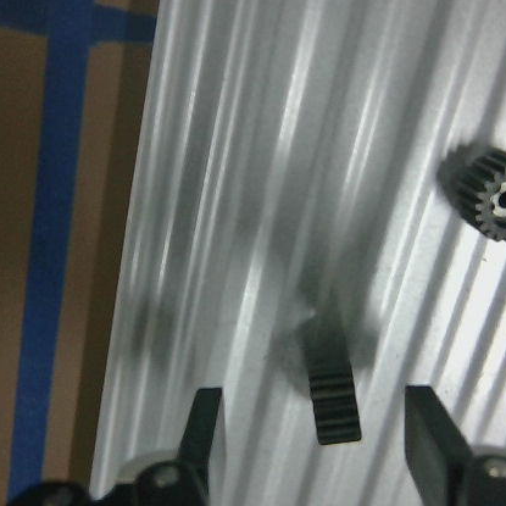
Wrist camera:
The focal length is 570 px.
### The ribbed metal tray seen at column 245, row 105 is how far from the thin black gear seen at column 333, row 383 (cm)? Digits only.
7.8

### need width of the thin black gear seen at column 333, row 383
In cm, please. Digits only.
1.1

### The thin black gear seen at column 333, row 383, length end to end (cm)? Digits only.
1.8

